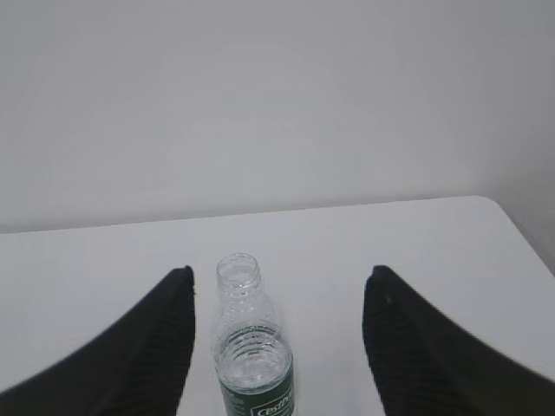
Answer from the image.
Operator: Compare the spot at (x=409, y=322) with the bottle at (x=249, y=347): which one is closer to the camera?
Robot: Weighing the spot at (x=409, y=322) against the bottle at (x=249, y=347) for camera distance, the nearer is the spot at (x=409, y=322).
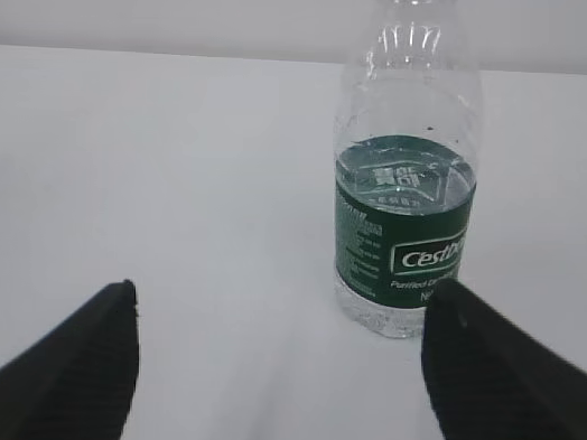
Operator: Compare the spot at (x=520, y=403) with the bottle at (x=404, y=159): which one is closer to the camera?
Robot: Weighing the spot at (x=520, y=403) against the bottle at (x=404, y=159) for camera distance, the nearer is the spot at (x=520, y=403).
